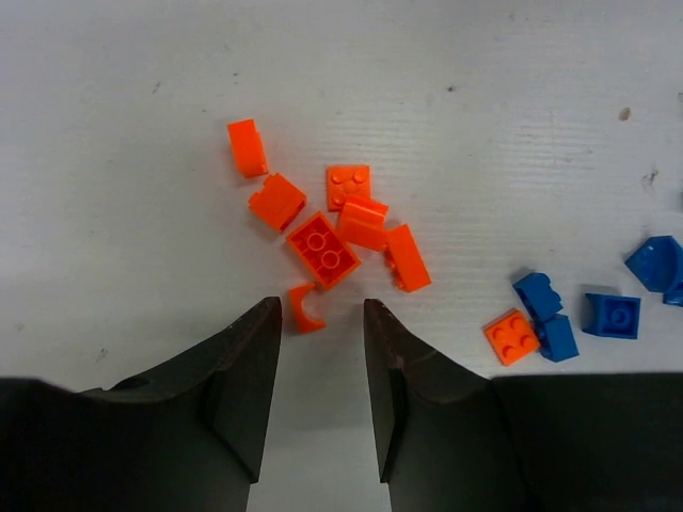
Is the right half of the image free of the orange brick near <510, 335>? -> no
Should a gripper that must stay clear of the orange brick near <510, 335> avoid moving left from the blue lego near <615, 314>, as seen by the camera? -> yes
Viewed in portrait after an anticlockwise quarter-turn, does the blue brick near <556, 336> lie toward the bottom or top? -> top
